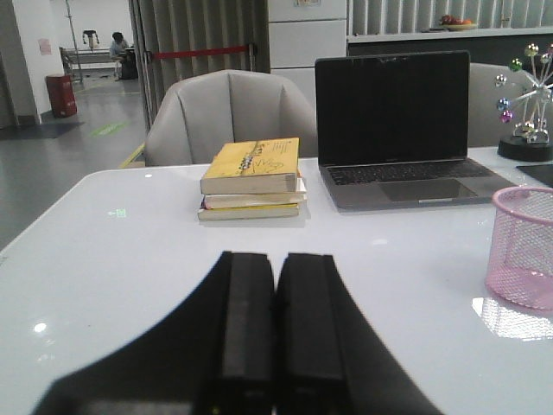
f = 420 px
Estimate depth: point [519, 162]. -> 84.4cm
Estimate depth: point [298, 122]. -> 114.5cm
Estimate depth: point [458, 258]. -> 51.3cm
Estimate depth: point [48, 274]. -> 51.9cm
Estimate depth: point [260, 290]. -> 9.7cm
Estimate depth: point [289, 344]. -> 7.7cm
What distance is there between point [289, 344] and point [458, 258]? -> 48.9cm
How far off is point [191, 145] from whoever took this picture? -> 115.6cm
